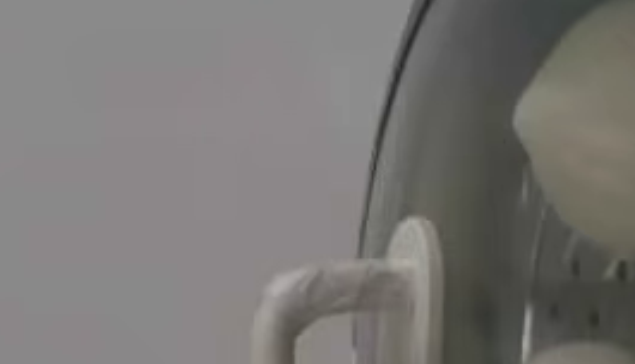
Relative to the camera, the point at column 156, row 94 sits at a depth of 516 millimeters.
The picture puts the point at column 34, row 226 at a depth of 478 millimeters.
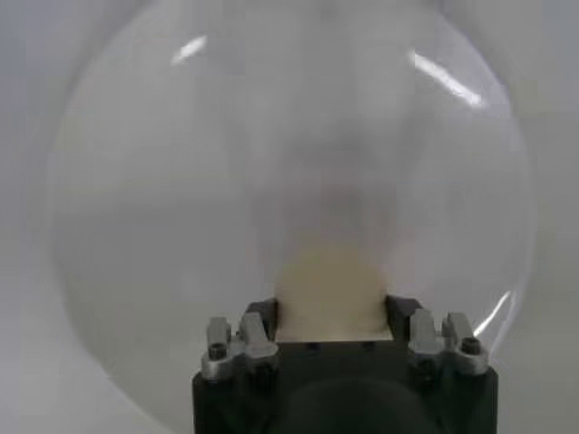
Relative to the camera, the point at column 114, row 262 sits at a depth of 263 millimeters.
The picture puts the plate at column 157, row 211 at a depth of 269 millimeters.
